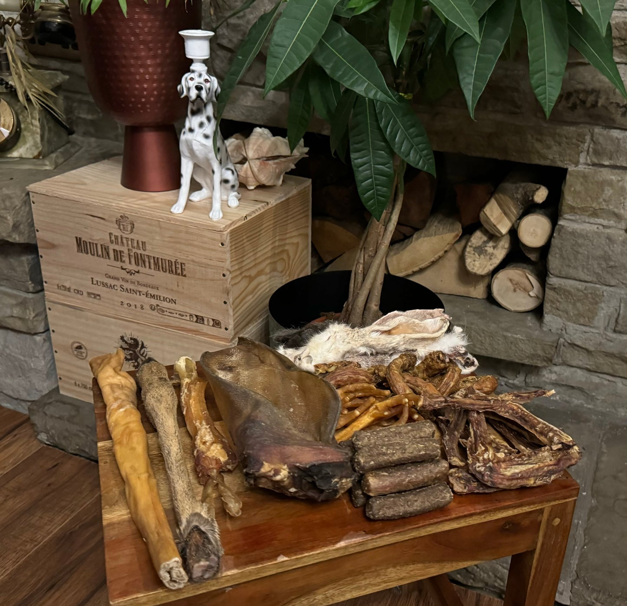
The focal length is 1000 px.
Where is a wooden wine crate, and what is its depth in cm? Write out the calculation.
Location: (169, 250)
Opposite edges: (39, 240), (310, 263)
Apparent size = √((310 − 39)² + (263 − 240)²) = 272 px
Real size ≈ 42.8 cm
Depth = focal length × real size / apparent size = 1000 × 42.8 / 272 = 157.4 cm
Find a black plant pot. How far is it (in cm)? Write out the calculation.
Location: (335, 296)
Opposite edges: (268, 304), (434, 293)
Apparent size = √((434 − 268)² + (304 − 293)²) = 166 px
Real size ≈ 26.2 cm
Depth = focal length × real size / apparent size = 1000 × 26.2 / 166 = 157.8 cm
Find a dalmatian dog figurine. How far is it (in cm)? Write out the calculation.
Location: (202, 147)
Opposite edges: (195, 62), (214, 220)
Apparent size = √((214 − 195)² + (220 − 62)²) = 159 px
Real size ≈ 23.7 cm
Depth = focal length × real size / apparent size = 1000 × 23.7 / 159 = 149.1 cm
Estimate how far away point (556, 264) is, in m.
1.611
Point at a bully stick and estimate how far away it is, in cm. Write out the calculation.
Location: (138, 466)
Opposite edges: (106, 355), (172, 587)
Apparent size = √((172 − 106)² + (587 − 355)²) = 241 px
Real size ≈ 27.5 cm
Depth = focal length × real size / apparent size = 1000 × 27.5 / 241 = 114.1 cm
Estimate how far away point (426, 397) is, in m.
1.203
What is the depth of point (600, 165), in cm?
152.9
